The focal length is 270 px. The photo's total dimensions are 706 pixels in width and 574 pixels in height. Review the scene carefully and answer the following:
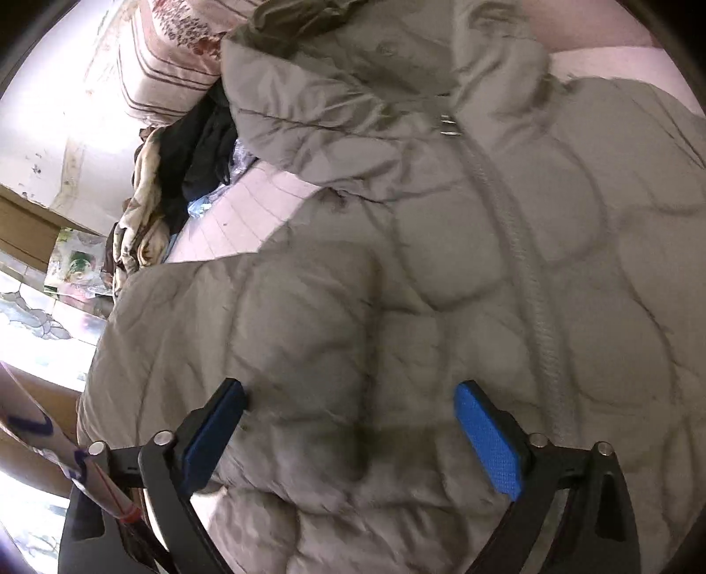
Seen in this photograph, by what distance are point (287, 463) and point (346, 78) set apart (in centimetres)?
28.0

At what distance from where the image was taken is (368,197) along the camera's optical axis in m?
0.167

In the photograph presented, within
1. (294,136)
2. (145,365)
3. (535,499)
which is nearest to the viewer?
(535,499)

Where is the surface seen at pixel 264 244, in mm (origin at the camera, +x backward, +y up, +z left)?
(-230, 53, 75)

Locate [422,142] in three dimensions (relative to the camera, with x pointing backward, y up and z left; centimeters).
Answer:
(-14.4, 10.1, -4.6)

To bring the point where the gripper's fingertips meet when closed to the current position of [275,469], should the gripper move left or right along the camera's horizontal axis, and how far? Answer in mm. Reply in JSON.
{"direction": "left", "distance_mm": 35}

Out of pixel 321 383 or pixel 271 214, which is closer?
pixel 321 383

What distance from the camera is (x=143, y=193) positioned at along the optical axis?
423 mm

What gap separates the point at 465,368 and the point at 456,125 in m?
0.151

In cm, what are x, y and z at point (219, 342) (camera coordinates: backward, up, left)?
(-13.5, -2.1, 7.1)

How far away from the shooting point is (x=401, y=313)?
0.131 metres

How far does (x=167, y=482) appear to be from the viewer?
4.8 centimetres

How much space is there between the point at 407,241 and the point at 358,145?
0.075 meters

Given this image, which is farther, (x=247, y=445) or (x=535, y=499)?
(x=247, y=445)

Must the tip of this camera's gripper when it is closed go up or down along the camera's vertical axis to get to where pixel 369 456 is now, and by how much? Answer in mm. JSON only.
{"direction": "down", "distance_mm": 34}

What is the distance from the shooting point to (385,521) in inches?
3.71

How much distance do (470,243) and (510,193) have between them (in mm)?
37

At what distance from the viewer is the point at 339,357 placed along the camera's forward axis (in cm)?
11.5

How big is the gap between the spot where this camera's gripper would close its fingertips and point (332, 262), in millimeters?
58

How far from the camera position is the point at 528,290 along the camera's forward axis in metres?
0.100

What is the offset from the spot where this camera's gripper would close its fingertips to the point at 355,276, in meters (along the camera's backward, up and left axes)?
(0.000, 0.050, -0.002)

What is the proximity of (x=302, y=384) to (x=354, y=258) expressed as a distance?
66 millimetres

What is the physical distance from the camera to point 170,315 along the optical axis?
15.5 cm

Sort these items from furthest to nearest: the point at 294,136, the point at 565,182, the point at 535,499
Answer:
the point at 294,136 → the point at 565,182 → the point at 535,499

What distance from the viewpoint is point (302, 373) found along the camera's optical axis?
114mm

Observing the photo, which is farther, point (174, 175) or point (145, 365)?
point (174, 175)

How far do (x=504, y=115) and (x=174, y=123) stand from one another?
23.19 inches
